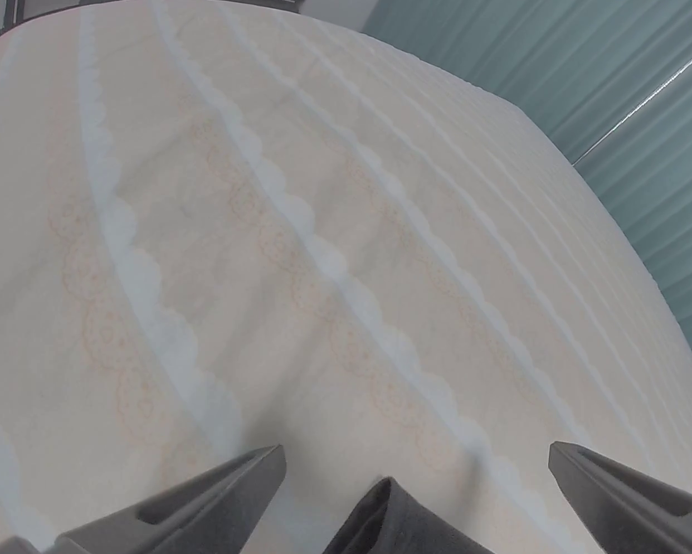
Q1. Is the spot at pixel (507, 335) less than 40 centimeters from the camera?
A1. yes

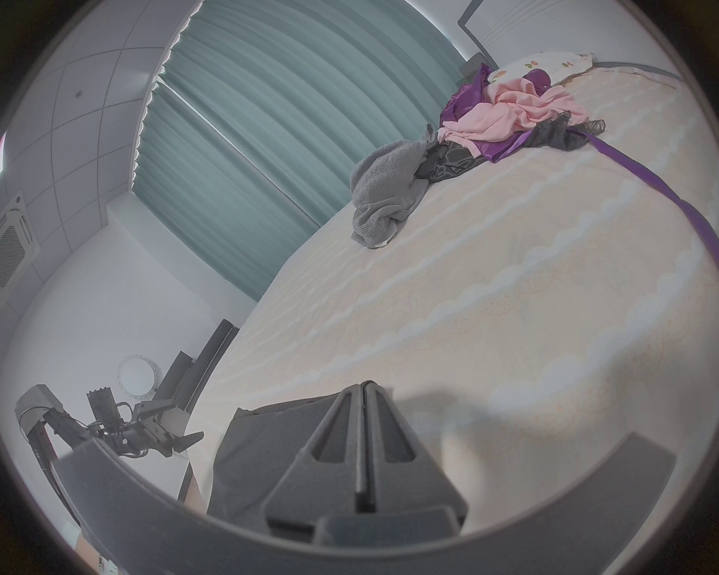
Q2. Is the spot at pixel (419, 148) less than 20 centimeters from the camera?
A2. no

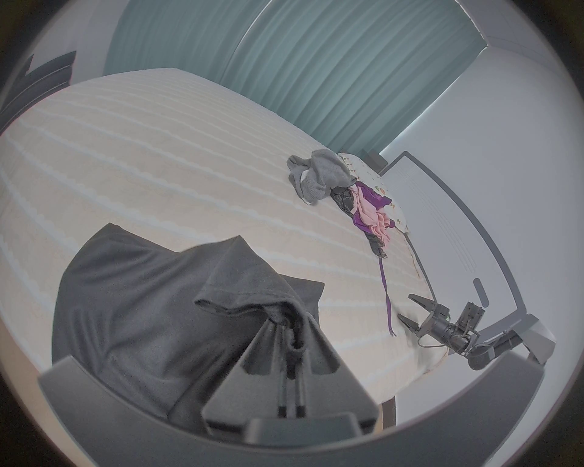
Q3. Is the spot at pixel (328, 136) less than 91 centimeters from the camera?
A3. no

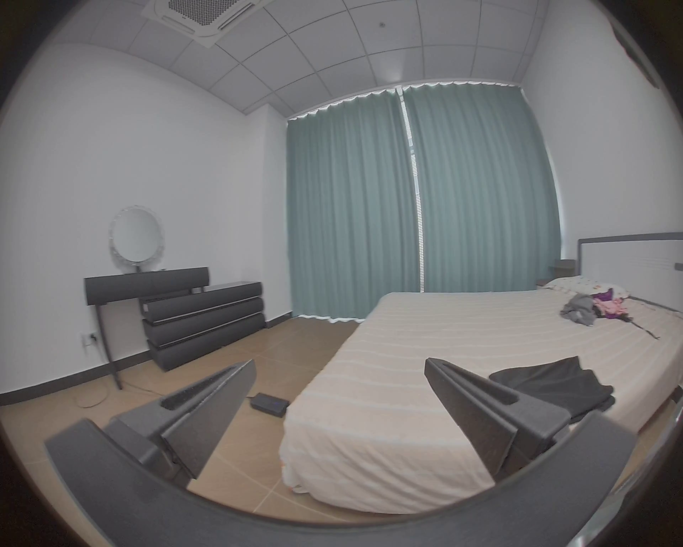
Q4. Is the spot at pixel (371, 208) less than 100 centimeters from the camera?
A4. no

